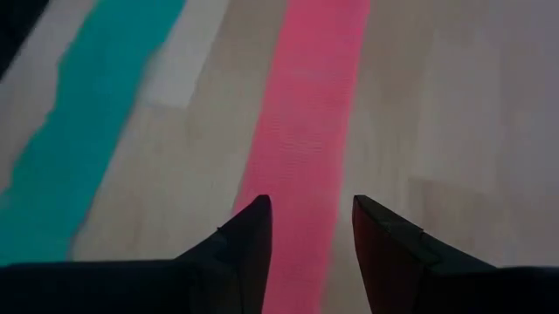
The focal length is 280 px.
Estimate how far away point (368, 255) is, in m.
0.08
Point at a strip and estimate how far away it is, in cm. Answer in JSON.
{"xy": [293, 165], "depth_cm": 14.7}
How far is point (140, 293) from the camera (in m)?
0.04
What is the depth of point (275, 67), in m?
0.17
